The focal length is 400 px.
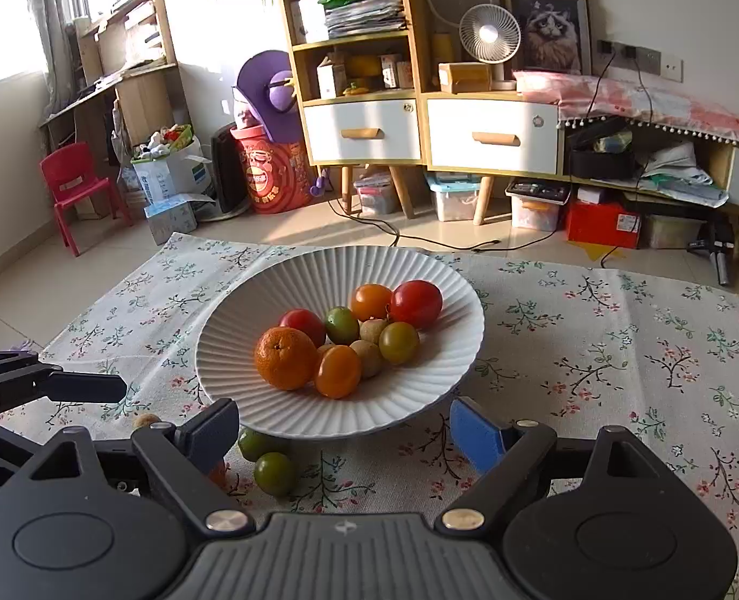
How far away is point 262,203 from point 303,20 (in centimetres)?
68.0

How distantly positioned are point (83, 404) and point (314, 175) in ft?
4.189

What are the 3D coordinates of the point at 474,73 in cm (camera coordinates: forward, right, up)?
(90.8, 28.5, 59.4)

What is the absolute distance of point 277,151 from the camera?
1.291 m

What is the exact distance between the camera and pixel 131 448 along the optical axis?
7.8 centimetres

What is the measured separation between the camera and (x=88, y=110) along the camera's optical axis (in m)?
1.503

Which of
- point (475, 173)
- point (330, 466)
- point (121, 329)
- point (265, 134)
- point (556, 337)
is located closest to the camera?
point (330, 466)

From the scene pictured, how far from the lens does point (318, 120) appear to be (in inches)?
43.94

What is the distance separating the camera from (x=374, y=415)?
215mm

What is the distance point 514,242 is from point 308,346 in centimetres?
94.0

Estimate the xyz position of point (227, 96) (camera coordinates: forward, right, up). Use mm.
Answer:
(1457, -584, 866)

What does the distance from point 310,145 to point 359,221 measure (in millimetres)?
289

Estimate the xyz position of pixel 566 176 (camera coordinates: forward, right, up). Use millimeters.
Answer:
(948, 531, 330)

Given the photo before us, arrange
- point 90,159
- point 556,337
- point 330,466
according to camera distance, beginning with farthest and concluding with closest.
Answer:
point 90,159
point 556,337
point 330,466

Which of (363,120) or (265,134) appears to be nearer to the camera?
(363,120)

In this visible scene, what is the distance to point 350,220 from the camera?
128.1 centimetres

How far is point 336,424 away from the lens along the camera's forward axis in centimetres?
21.2

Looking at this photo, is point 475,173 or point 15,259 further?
point 15,259

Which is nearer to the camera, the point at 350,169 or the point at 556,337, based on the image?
the point at 556,337

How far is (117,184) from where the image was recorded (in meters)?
1.610

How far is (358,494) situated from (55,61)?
264.3 centimetres

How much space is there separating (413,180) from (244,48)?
2.882ft

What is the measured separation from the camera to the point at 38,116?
1.559 m
